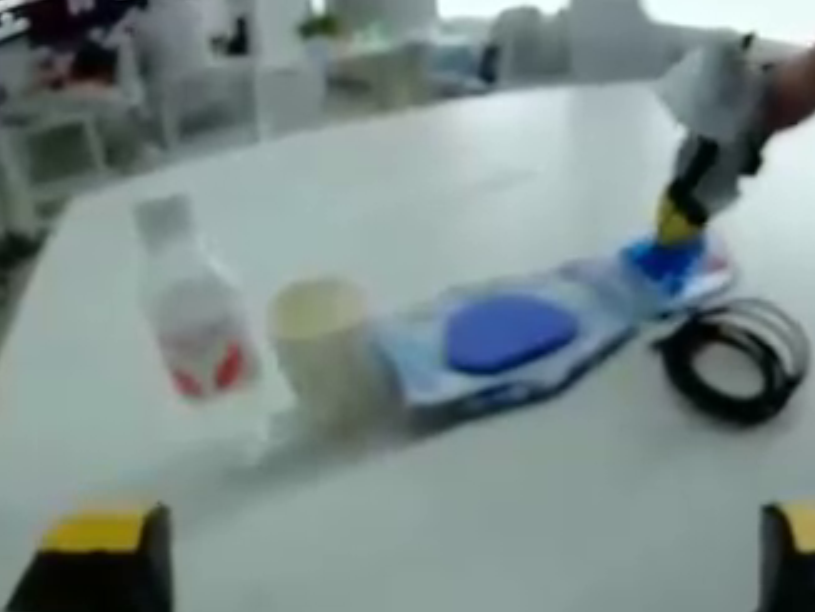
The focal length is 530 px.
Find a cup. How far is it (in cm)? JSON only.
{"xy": [328, 355], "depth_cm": 30.2}
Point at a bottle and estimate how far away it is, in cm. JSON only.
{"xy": [191, 293], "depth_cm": 25.4}
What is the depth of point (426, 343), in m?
0.393
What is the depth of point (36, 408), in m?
0.351
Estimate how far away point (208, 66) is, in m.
2.040
